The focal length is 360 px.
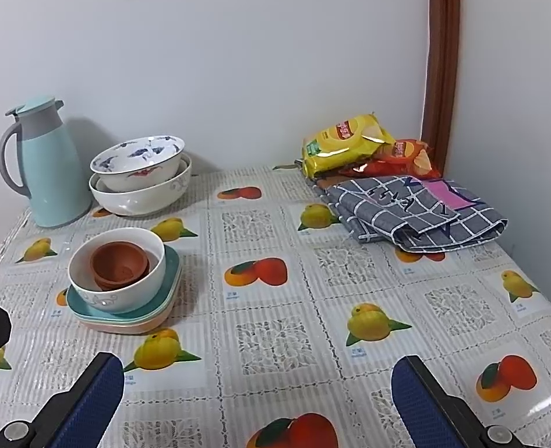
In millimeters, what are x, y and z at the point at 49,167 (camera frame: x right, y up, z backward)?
(-404, 112, -550)

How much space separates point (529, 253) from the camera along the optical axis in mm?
582

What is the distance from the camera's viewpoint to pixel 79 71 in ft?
1.977

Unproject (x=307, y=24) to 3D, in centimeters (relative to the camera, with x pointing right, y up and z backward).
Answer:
(7.1, 42.0, -66.9)

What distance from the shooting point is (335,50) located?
27.95 inches

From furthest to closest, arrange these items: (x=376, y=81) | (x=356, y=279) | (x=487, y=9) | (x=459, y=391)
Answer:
(x=376, y=81), (x=487, y=9), (x=356, y=279), (x=459, y=391)

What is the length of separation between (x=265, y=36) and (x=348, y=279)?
1.678 feet

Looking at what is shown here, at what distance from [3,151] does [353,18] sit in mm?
737

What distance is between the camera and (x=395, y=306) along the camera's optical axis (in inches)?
16.74

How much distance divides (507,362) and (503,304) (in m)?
0.096

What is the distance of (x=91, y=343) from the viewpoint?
1.218 ft

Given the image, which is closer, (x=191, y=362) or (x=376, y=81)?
(x=191, y=362)

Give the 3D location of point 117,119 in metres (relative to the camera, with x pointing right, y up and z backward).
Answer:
(-0.322, 0.224, -0.673)

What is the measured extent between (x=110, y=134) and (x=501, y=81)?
816mm

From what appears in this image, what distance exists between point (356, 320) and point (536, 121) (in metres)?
0.514

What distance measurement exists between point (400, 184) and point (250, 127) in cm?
34.0

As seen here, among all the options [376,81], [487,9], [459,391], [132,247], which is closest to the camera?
[459,391]

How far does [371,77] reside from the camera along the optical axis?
2.481 feet

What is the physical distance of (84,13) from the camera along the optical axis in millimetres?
547

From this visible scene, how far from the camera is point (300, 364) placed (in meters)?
0.351

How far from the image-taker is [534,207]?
56.0cm

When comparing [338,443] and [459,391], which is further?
[459,391]

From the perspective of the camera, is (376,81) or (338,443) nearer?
(338,443)
